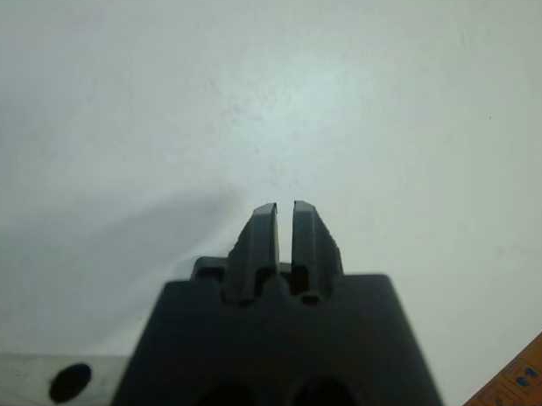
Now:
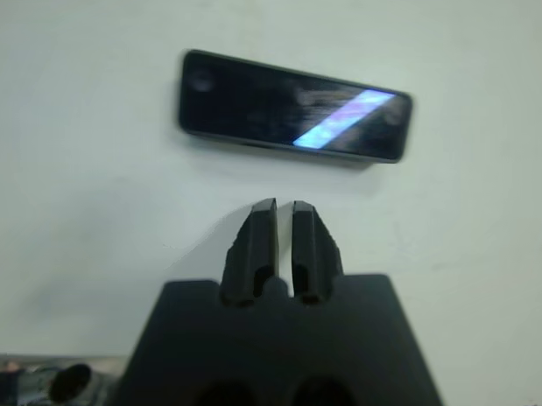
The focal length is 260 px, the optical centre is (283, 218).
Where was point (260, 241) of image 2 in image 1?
on the gripper
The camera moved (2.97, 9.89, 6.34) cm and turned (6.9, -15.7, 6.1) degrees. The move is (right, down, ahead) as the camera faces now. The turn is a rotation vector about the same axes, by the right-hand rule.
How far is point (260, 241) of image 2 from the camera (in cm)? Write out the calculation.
In image 1: it moves with the camera, so can't triangulate
Estimated depth ≈ 8.4 cm
